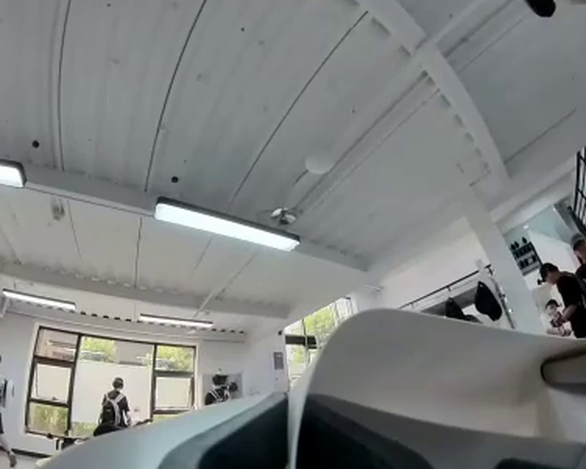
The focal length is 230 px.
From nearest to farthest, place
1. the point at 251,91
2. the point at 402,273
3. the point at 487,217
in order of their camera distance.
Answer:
the point at 251,91
the point at 487,217
the point at 402,273

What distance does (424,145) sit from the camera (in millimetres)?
1791

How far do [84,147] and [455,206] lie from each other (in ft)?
10.854

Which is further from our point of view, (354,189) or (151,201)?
(354,189)

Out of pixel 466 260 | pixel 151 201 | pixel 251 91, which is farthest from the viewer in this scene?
pixel 466 260

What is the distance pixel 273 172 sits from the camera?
186.6 centimetres

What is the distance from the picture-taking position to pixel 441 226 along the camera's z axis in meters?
2.306

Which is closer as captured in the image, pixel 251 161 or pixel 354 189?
pixel 251 161

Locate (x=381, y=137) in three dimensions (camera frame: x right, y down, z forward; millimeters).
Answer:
(660, -743, 1719)

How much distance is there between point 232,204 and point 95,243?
163.5cm

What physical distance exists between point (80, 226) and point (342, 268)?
2951mm

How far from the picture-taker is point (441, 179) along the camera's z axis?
6.877 ft

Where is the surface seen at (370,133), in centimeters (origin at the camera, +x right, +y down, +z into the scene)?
(56.3, -75.6, 168.1)

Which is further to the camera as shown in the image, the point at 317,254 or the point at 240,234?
the point at 317,254

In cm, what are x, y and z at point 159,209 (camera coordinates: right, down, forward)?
(-90.1, -19.4, 148.4)

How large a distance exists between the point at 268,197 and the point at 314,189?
0.396m

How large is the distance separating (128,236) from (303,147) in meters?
1.899

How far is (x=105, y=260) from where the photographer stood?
7.717 feet

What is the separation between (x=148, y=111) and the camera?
1.314 meters

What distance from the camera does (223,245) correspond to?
2485 mm

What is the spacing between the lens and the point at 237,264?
9.241 ft

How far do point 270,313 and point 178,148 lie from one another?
3153 mm

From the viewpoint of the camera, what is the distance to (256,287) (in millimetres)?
3363
